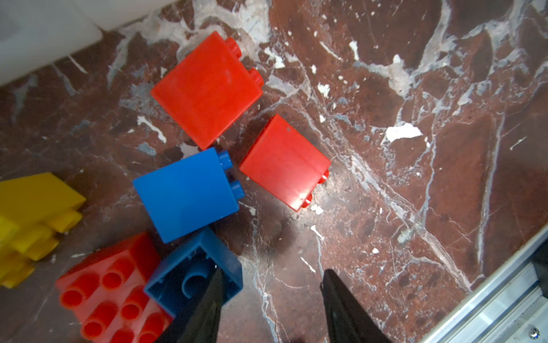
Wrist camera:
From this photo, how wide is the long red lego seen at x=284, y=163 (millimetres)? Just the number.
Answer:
38
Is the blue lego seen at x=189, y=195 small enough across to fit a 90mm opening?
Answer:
Yep
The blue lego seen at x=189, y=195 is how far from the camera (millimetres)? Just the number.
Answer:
91
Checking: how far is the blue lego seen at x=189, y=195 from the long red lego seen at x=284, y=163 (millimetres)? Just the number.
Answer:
48
